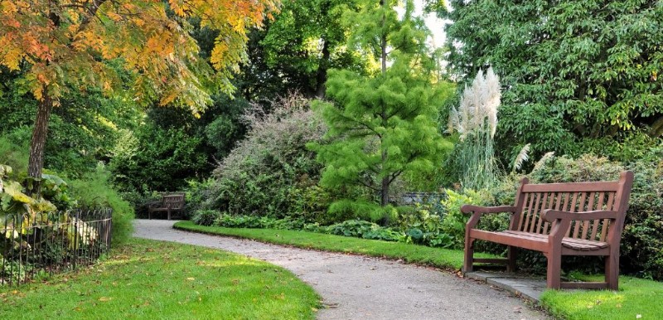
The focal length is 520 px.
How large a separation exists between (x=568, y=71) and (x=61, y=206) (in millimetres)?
13449

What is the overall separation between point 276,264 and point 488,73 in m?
7.48

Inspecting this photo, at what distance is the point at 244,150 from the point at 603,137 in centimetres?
1102

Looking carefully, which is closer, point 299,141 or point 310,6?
point 299,141

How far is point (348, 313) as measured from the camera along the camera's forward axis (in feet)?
14.4

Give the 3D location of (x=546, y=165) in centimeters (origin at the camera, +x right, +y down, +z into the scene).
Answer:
(326, 8, 787)

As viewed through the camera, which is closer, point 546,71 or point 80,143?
point 80,143

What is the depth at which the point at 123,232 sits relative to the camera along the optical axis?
9539 mm

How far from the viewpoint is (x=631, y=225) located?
5.90 metres

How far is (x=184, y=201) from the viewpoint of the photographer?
20688mm

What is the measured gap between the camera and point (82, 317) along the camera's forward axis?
13.0 feet

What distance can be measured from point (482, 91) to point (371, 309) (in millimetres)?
8390

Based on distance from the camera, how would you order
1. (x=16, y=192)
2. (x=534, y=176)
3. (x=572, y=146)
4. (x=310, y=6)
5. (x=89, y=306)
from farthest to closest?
(x=310, y=6) > (x=572, y=146) > (x=534, y=176) > (x=16, y=192) > (x=89, y=306)

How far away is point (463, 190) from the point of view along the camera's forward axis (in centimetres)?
1070

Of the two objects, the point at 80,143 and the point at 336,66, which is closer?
the point at 80,143

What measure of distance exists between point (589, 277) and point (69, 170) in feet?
37.4

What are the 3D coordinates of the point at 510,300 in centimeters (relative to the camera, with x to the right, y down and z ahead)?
(166, 131, 484)

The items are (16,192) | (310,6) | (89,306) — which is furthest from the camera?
(310,6)

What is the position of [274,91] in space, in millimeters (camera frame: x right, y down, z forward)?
(-2621, -3157, 24000)

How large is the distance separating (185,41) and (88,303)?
339 centimetres

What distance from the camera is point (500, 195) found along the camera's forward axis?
7.57 metres

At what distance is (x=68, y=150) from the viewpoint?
12.8 m

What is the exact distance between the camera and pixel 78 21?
28.0 feet
